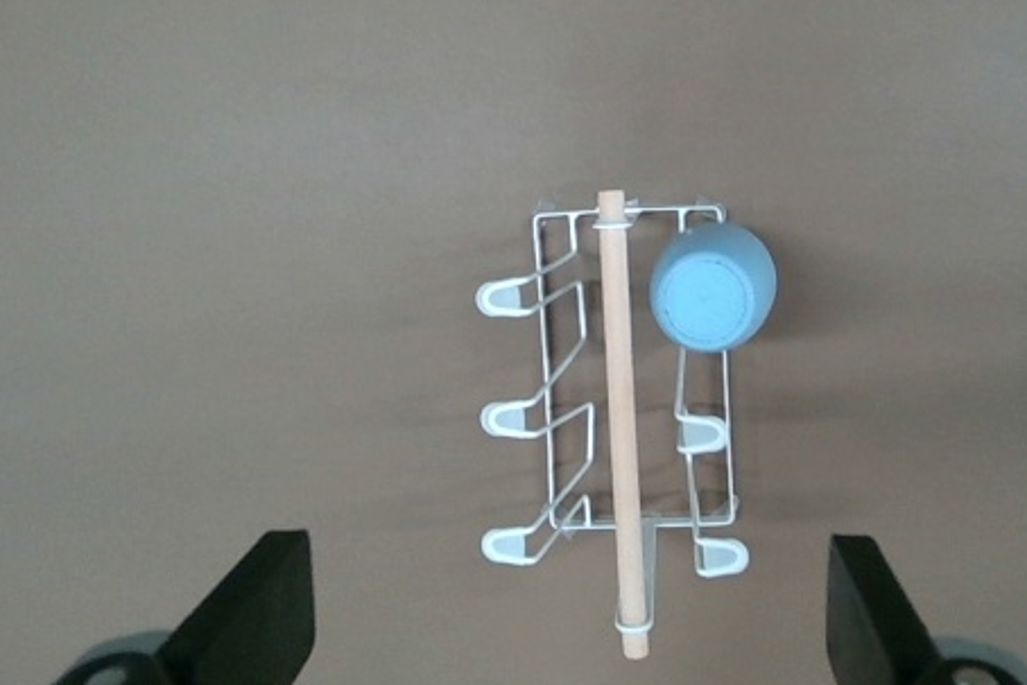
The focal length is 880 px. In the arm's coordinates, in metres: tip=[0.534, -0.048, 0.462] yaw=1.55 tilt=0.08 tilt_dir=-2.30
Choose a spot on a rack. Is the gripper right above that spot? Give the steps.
Rack: at (702, 435)
Spot straight below the gripper: (652, 320)
Offset right in the picture: about 0.031 m
Offset up in the picture: about -0.046 m
Picture right, in the arm's axes = (cos(yaw), sin(yaw)) = (cos(1.55), sin(1.55)) = (0.021, 1.000)
Picture up, in the arm's axes = (-sin(yaw), cos(yaw)) = (-1.000, 0.021)
Move = offset right * picture right + offset up * picture up = 0.031 * (0.021, 1.000) + (-0.046) * (-1.000, 0.021) = (0.047, 0.030) m
Target = tip + move = (0.534, -0.048) + (0.047, 0.030) = (0.581, -0.018) m
Length of the move = sqrt(0.047^2 + 0.030^2) = 0.056 m
Lined up (within 0.02 m)? 0.056 >= 0.02, so no
